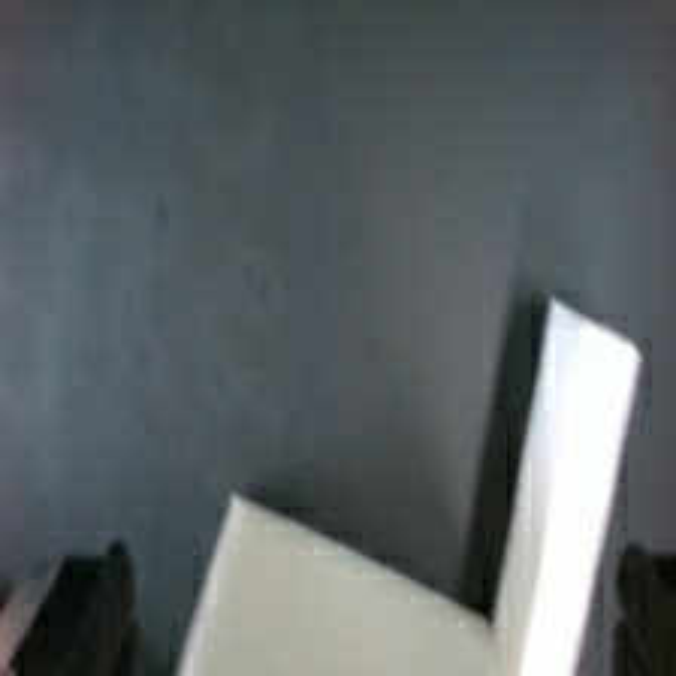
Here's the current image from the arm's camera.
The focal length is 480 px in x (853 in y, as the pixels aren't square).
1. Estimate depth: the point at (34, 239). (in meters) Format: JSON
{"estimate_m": 0.204}
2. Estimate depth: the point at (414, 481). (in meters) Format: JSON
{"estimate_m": 0.213}
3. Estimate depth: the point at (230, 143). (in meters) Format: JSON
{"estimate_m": 0.198}
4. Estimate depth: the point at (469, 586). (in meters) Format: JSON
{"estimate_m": 0.217}
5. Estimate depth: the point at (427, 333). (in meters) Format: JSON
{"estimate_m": 0.206}
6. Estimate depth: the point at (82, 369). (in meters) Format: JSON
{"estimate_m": 0.210}
